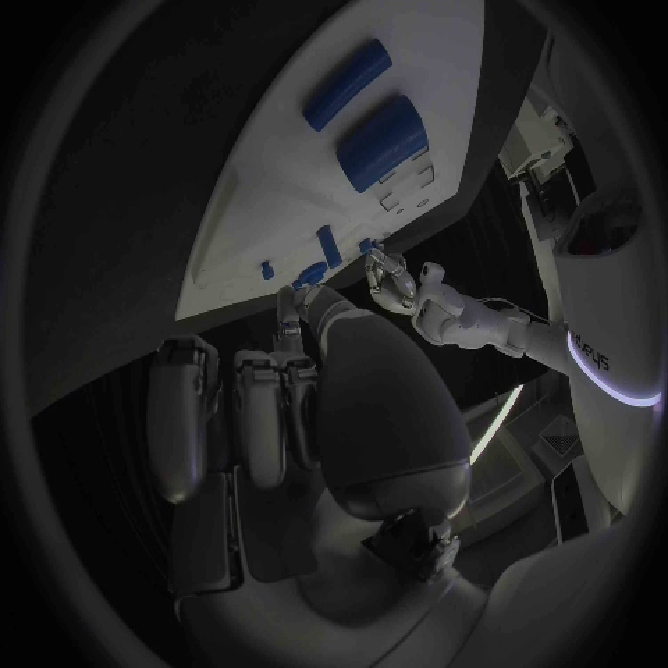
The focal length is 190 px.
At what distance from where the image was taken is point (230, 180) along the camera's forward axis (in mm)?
92

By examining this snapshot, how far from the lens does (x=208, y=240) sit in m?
0.118

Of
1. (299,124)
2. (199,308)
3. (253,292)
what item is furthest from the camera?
(253,292)

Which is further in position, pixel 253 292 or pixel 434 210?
pixel 434 210

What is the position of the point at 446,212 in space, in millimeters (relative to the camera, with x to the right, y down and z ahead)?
(322, -269, 419)

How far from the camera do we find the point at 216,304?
25.2cm

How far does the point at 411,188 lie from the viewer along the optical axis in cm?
17.8

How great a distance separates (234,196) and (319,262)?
0.250m

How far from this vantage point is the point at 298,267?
0.302 meters

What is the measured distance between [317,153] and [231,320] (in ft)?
1.209

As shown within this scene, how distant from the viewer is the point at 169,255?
0.121 metres

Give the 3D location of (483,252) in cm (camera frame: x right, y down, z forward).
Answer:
(116.3, -48.9, 108.3)

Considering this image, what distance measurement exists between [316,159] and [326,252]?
0.088 m

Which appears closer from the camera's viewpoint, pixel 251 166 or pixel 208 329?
pixel 251 166

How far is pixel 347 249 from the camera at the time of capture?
336 millimetres

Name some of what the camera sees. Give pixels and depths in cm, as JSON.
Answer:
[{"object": "cylinder", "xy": [379, 139], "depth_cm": 9.2}]

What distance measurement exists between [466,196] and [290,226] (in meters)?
0.484

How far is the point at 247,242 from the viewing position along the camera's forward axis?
145 mm
